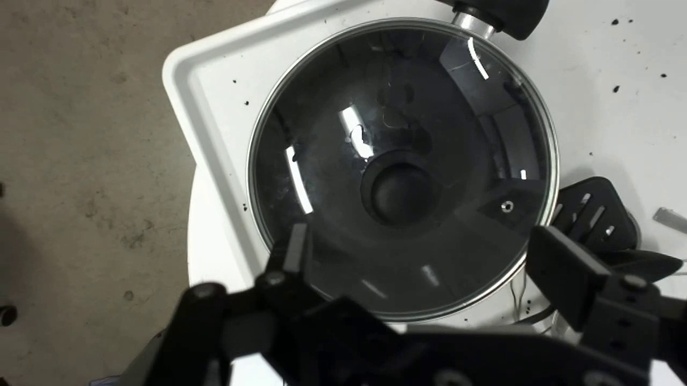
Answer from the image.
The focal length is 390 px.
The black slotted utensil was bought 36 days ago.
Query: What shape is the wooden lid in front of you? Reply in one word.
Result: Glass
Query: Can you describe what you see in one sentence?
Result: A round glass lid with a dark knob covers a dark pan on a white surface, with black utensils beside it and my gripper in the foreground.
Query: What's the distance between point (126, 249) and the black slotted turner at (590, 214)? I need it in inches.
Result: 57.7 inches
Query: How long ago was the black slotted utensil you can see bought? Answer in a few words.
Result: 36 days ago.
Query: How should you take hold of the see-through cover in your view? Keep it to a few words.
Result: Grip its central knob gently.
Query: In this picture, how far from the camera is point (299, 41)? I need it in inches.
Result: 16.7 inches
Query: distance from camera to the black slotted turner at (590, 214)? I need it in inches.
Result: 15.6 inches
